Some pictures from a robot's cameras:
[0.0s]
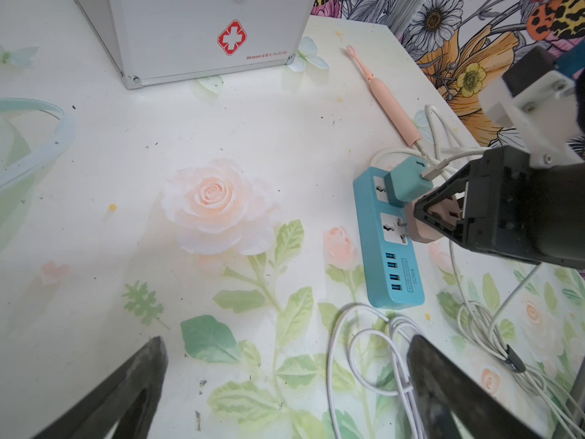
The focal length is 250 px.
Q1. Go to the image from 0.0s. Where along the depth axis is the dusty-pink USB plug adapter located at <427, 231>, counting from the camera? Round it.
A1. 26 centimetres

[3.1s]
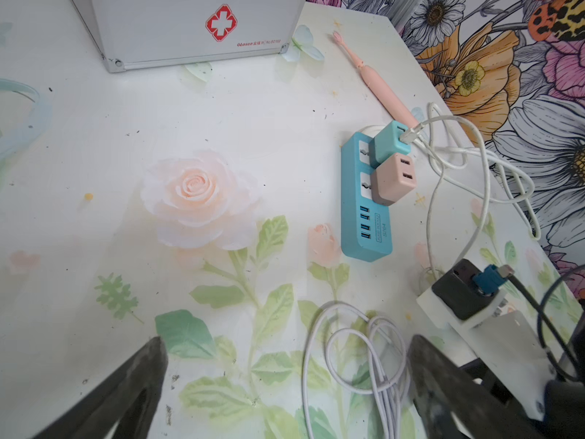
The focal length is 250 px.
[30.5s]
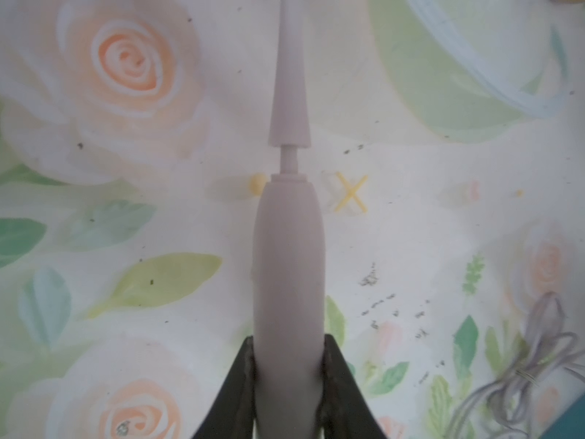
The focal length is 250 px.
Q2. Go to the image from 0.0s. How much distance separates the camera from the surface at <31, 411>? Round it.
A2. 16 centimetres

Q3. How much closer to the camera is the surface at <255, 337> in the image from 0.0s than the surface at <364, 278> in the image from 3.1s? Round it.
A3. 8 centimetres

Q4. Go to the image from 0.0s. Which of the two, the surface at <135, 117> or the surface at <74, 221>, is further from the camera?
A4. the surface at <135, 117>

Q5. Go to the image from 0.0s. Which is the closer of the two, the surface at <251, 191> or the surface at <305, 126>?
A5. the surface at <251, 191>

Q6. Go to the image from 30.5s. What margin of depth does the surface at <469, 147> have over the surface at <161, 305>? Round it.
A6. 7 centimetres

